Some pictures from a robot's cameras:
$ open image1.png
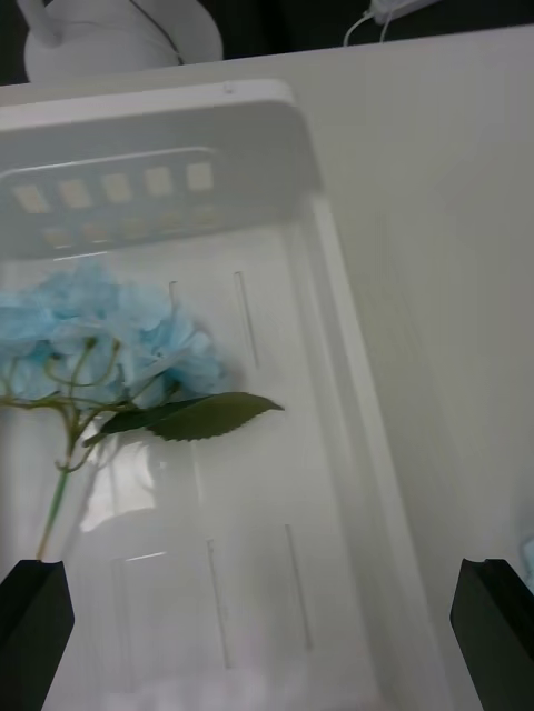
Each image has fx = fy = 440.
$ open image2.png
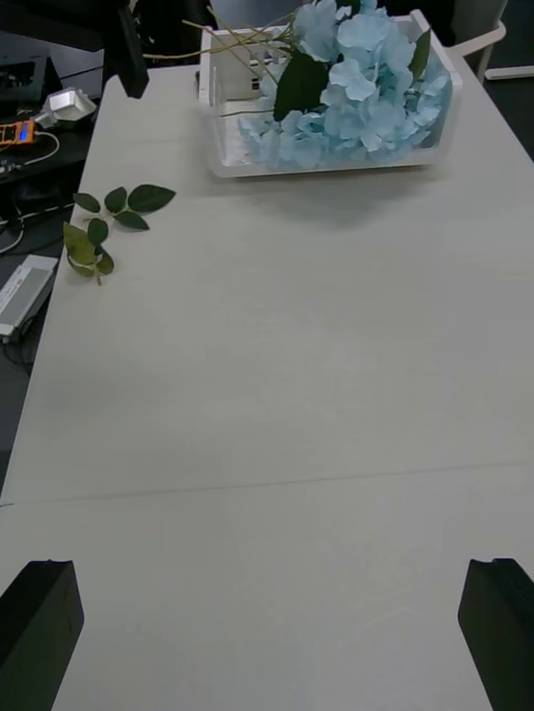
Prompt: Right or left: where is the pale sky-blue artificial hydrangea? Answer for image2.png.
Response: right

